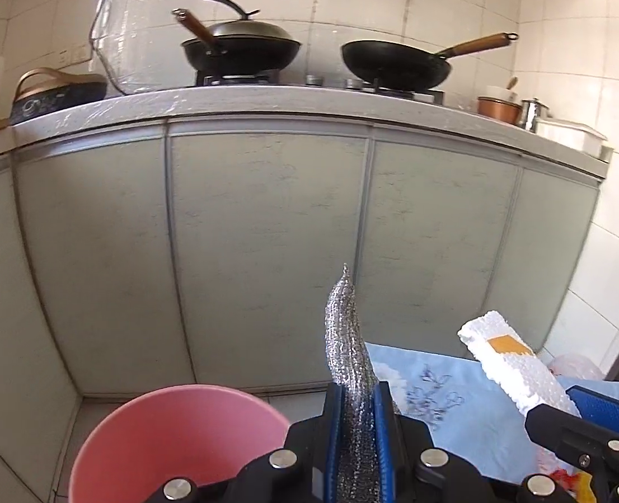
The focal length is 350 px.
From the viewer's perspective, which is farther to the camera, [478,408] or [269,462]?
[478,408]

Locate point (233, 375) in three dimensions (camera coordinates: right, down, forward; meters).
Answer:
(-0.204, 0.311, 0.838)

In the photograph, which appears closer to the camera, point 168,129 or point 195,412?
point 195,412

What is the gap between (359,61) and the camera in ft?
2.71

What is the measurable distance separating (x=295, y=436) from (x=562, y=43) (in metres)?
1.47

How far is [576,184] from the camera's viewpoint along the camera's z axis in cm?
77.2

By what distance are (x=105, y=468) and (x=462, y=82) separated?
4.973ft

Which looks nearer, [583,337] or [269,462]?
[269,462]

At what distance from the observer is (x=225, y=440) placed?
1.100ft

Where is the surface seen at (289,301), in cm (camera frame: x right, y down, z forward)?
(-4.6, 11.2, 77.9)

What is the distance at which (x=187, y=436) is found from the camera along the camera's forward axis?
33.1 centimetres

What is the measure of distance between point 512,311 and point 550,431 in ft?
3.22

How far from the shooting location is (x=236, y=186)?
2.161ft

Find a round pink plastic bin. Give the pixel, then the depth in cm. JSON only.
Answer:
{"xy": [136, 430], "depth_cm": 29.4}

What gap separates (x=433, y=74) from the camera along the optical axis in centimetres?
79.6

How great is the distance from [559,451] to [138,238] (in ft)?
2.42

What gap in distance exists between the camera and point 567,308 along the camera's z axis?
929 millimetres

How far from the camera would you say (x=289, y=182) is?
2.209 ft
